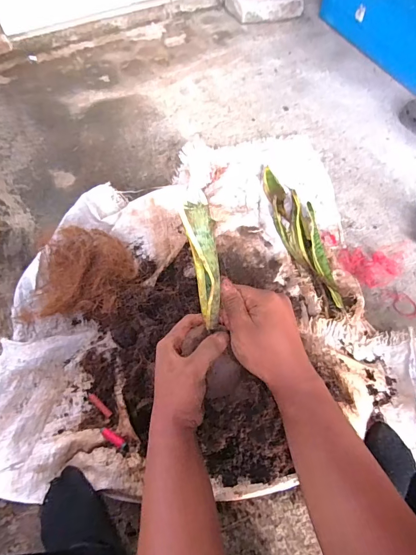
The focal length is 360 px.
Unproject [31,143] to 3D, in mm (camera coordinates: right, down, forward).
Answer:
(-496, -376, 1026)

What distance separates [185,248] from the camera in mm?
865

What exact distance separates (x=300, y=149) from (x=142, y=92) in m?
0.525

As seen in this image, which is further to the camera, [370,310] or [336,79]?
[336,79]

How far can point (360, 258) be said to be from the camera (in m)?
0.844

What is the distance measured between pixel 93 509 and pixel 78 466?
3.00 inches

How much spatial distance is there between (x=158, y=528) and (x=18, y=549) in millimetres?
455

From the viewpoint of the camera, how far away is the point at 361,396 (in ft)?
2.243

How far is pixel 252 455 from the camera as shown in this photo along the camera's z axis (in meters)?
0.647

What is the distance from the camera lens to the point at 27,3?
115.0cm

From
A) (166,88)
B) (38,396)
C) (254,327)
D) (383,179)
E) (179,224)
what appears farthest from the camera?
(166,88)

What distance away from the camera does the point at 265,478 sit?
0.635m

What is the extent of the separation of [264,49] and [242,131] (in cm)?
39.9

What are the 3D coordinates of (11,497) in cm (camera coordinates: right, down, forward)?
(-33.9, 38.1, 61.3)

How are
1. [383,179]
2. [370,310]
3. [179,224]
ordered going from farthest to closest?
[383,179]
[179,224]
[370,310]

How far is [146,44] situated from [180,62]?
0.153 m

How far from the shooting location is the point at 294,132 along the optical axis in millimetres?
1067

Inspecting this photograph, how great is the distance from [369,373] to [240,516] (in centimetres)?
36.2

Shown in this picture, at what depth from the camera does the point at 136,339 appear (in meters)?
0.722

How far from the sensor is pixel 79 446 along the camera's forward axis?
651 mm

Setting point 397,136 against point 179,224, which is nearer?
point 179,224

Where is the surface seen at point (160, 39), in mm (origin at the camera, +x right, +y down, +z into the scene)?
(-164, -825, 1272)

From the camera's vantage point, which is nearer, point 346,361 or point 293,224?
point 346,361
